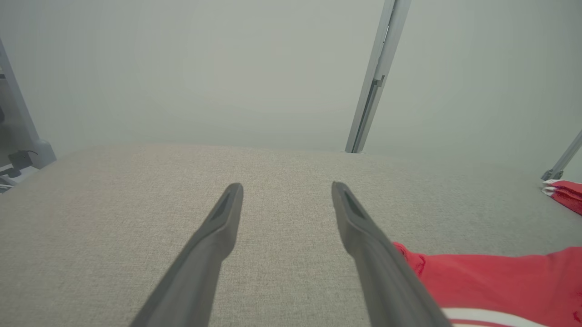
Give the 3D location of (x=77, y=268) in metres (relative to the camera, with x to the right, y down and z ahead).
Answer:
(-0.188, 0.083, 0.187)

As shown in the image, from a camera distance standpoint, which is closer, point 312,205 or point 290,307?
point 290,307

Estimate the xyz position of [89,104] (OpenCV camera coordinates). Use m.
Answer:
(-0.556, -0.193, 0.588)

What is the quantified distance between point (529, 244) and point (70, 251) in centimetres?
53.1

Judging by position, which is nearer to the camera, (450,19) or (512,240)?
(512,240)

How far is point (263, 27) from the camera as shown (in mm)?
565

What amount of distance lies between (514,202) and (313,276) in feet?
1.334

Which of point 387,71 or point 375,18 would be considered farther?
point 387,71

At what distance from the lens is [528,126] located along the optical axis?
0.819 meters

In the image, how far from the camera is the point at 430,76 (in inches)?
27.15

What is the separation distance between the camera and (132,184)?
0.294 m

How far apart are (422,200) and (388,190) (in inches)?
2.00

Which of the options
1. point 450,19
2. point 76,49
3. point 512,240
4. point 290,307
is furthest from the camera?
point 450,19

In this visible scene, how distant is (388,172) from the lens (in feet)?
1.322

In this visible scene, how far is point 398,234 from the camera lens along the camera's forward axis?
0.867ft

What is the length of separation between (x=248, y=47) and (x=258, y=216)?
51.0cm

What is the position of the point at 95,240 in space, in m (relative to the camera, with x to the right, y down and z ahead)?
(-0.194, 0.065, 0.213)

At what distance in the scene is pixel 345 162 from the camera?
42.5 centimetres

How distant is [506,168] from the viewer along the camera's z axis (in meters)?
0.536

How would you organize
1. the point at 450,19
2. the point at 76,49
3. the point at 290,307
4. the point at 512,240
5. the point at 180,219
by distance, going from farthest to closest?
the point at 450,19
the point at 76,49
the point at 512,240
the point at 180,219
the point at 290,307

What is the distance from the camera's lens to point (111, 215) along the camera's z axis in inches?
9.52

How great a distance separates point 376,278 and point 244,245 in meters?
0.182

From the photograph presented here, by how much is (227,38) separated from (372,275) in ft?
2.154
